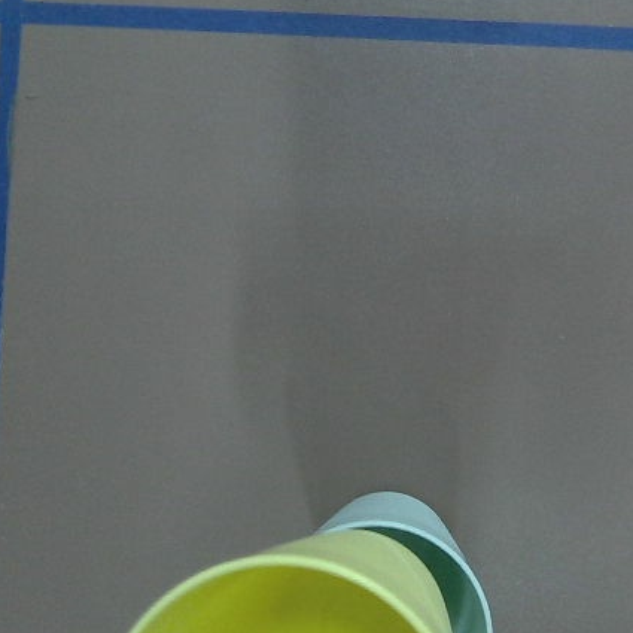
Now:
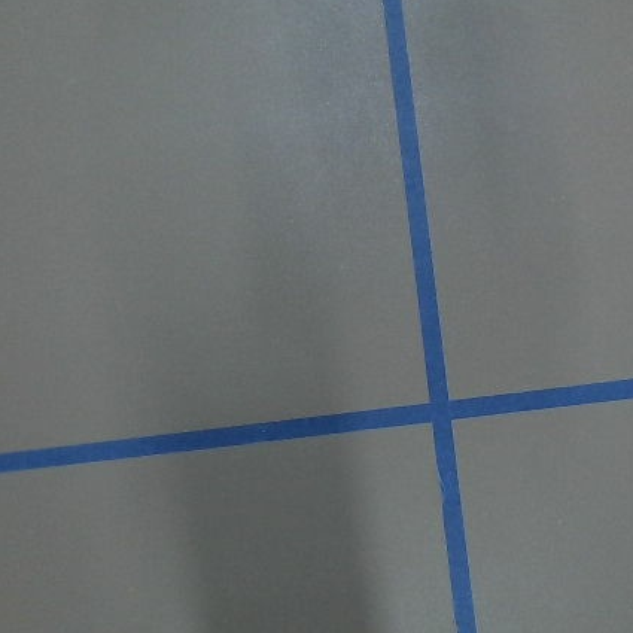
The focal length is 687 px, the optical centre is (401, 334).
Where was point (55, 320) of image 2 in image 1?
out of view
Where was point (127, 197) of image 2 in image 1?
out of view
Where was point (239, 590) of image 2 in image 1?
out of view
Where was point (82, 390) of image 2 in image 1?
out of view
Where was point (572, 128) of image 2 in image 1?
out of view
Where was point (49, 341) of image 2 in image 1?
out of view
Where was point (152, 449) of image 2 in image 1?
[561, 41]
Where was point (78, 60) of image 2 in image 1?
out of view
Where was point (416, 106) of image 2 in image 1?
out of view
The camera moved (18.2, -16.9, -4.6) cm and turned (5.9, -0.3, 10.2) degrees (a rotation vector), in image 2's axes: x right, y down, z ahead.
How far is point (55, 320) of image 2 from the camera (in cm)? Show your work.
Same point in image 1: out of view, so can't triangulate
Depth ≈ 36.9 cm
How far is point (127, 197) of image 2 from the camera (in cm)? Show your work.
Same point in image 1: out of view, so can't triangulate
Depth ≈ 37.3 cm
